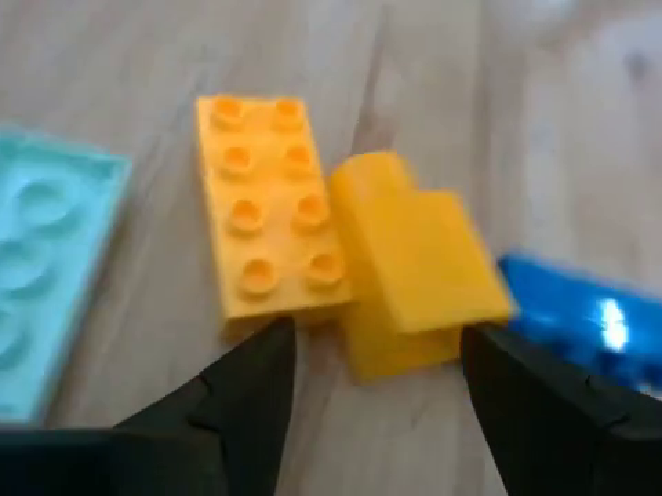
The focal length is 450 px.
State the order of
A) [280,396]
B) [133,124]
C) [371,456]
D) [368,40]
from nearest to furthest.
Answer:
1. [280,396]
2. [371,456]
3. [133,124]
4. [368,40]

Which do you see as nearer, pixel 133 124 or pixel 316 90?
pixel 133 124

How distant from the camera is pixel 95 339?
0.11 metres

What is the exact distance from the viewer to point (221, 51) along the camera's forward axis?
0.527 feet

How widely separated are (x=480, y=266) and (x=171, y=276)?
0.08 m

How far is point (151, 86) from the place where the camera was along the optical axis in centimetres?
14.5

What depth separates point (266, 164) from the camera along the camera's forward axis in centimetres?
11.9

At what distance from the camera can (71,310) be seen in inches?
3.90

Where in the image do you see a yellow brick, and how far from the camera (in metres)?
[414, 280], 0.100 metres

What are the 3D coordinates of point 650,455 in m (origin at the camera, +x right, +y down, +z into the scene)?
(0.036, 0.024, 0.050)

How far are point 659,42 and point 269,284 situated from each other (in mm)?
304

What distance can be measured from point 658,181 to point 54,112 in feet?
0.81

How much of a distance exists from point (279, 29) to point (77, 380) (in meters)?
0.14

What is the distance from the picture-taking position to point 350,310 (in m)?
0.11

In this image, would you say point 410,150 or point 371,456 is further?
point 410,150

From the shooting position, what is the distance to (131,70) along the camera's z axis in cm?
14.6

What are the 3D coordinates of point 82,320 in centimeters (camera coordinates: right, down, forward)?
(-6.1, 1.8, 11.0)

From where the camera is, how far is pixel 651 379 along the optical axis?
0.12 metres
